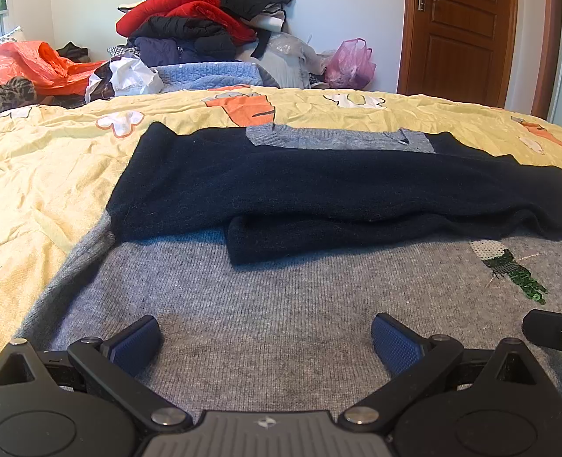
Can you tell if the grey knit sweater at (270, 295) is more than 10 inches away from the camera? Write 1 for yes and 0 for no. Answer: 0
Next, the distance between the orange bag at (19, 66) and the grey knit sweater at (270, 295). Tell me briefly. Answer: About 33.3 inches apart.
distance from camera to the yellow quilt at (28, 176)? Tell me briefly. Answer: It's 10.2 inches away.
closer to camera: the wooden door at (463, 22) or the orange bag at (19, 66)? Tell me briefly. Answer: The orange bag is in front.
